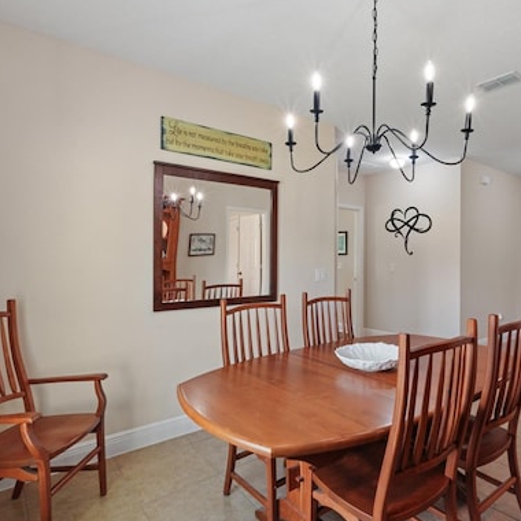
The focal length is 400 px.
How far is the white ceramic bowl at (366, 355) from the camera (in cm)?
209.5
